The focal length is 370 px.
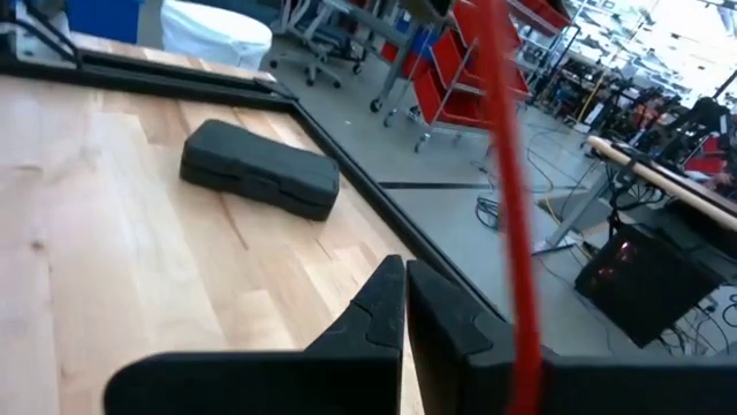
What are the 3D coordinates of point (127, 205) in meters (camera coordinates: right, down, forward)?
(-0.206, -0.003, 0.314)

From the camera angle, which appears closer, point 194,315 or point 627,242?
point 194,315

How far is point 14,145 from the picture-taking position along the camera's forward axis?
1.043 ft

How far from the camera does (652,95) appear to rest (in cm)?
431.7

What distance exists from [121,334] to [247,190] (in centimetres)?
17.8

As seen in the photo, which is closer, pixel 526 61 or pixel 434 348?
pixel 434 348

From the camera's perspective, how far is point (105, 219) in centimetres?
29.3

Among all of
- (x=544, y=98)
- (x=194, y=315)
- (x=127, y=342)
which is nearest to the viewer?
(x=127, y=342)

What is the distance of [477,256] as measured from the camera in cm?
201.9

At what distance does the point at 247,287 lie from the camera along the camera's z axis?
29.4cm

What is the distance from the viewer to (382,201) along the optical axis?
18.17 inches

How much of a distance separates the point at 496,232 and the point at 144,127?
7.278ft

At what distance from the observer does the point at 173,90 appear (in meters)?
0.493

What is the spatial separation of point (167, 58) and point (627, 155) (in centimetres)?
206.4

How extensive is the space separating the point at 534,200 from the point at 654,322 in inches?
53.18

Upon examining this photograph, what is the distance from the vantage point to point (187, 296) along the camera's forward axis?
0.875 feet

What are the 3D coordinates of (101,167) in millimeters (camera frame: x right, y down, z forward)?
(-246, -38, 338)
